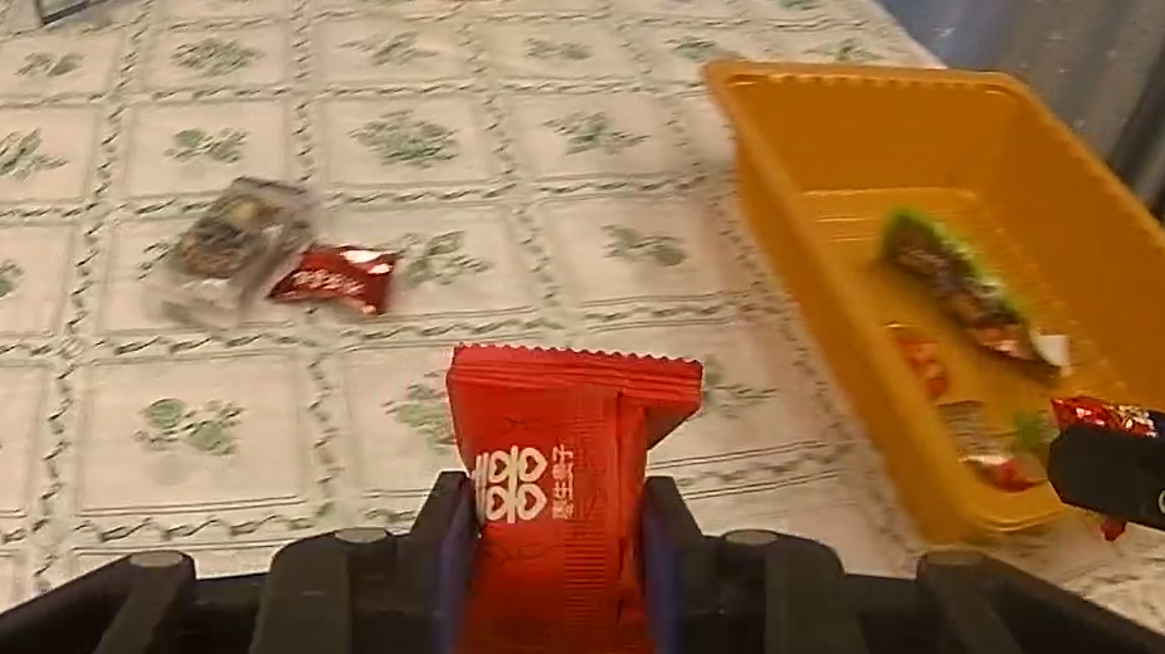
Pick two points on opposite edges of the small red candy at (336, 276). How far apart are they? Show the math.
Actual span ≈ 4.1 cm
Edge pixels: (290, 270), (389, 285)
Apparent span = √((389 − 290)² + (285 − 270)²) = 100 px
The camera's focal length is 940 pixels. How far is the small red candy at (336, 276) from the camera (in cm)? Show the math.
Depth = focal length × actual span ÷ apparent span = 940 × 4.1 ÷ 100 = 38.5 cm
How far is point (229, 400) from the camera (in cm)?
33.6
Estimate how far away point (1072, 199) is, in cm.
45.0
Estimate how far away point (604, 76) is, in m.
0.54
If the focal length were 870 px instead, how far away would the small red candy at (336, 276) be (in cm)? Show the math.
Depth = focal length × actual span ÷ apparent span = 870 × 4.1 ÷ 100 = 35.7 cm
